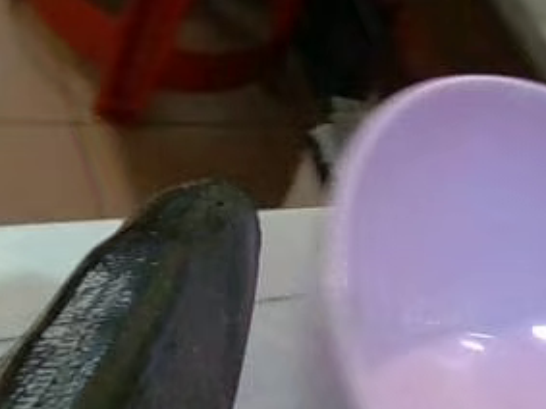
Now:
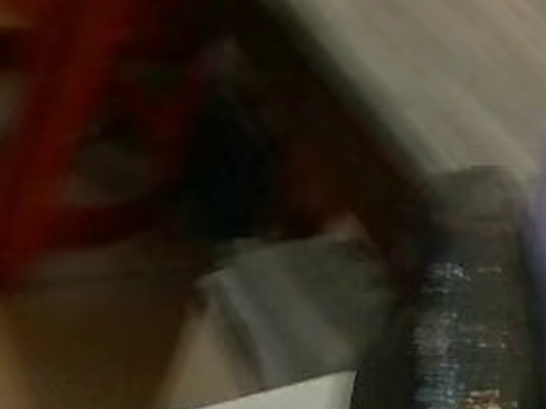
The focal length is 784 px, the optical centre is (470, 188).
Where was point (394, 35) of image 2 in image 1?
out of view
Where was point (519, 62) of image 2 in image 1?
out of view
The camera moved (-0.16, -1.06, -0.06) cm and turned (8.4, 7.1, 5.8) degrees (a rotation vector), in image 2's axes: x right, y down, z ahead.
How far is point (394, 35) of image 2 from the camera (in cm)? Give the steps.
Same point in image 1: out of view, so can't triangulate
Depth ≈ 47.5 cm
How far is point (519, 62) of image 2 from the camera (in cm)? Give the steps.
Same point in image 1: out of view, so can't triangulate
Depth ≈ 57.9 cm
